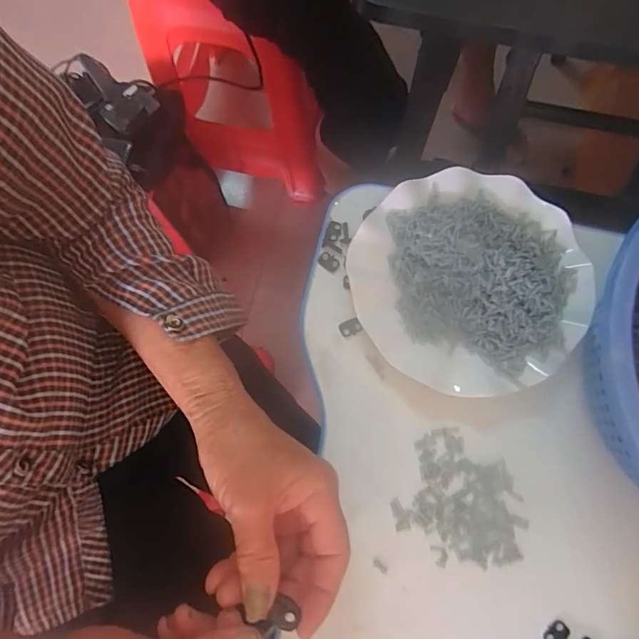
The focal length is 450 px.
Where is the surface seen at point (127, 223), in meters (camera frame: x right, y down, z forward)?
(-0.140, -0.070, 0.330)

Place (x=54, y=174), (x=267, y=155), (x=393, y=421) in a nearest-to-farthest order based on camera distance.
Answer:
(x=54, y=174) → (x=393, y=421) → (x=267, y=155)

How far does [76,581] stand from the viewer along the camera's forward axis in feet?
1.25

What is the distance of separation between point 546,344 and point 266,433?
0.22 meters

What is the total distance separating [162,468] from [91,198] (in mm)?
300

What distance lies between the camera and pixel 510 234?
36.9 cm

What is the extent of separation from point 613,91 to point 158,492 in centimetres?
62.6

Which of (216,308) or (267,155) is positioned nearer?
(216,308)

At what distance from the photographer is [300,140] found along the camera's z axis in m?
0.84

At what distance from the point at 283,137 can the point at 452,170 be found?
0.56 meters

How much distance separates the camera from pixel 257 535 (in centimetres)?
25.6

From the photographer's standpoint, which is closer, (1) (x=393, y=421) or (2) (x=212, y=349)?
(2) (x=212, y=349)

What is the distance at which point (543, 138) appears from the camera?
45.19 inches

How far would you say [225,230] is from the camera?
1.09 m

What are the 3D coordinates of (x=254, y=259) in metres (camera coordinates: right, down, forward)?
(-0.155, -0.145, 1.089)

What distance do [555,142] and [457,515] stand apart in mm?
1116

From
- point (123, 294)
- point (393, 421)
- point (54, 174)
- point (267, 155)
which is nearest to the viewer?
point (54, 174)

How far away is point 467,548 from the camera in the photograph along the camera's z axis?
0.33 m

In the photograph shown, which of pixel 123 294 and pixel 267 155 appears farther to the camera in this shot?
pixel 267 155

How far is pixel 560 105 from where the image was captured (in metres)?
0.48

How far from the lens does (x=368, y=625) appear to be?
0.32 m

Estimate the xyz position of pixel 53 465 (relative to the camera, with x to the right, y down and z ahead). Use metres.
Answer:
(-0.178, 0.098, 0.303)

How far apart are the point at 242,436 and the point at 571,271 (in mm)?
286
